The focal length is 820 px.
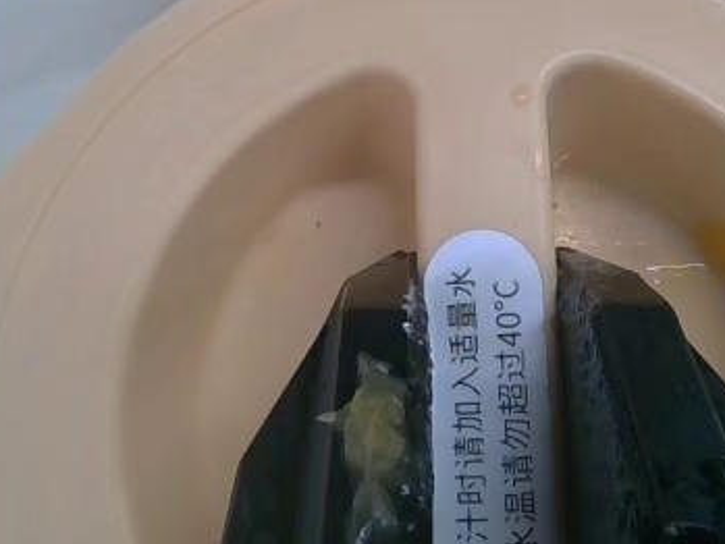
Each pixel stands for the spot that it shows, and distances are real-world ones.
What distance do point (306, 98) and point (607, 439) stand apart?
0.196 feet

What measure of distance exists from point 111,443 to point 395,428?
45 mm

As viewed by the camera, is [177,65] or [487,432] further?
[177,65]

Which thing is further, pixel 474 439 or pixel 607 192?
pixel 607 192

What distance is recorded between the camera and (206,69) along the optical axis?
0.11m

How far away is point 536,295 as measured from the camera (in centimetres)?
8.9

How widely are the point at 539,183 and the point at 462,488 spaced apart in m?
0.04

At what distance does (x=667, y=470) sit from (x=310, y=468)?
28mm

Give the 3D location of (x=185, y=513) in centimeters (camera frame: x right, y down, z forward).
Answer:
(-2.1, 2.9, 10.2)

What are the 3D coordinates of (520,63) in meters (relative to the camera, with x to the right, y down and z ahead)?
(0.020, -0.027, 0.103)

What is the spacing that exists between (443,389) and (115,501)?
0.133 feet

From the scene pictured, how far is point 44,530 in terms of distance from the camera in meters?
0.10

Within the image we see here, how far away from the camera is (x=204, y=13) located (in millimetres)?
111

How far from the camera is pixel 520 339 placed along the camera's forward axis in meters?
0.09

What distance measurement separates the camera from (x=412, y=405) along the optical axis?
0.07m

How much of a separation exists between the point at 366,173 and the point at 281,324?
0.03 meters

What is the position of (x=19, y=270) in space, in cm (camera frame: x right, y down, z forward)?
(-4.3, 0.0, 10.4)

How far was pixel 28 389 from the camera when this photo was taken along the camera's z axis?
100 millimetres

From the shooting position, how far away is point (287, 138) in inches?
4.30

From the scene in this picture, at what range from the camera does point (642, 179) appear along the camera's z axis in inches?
4.39
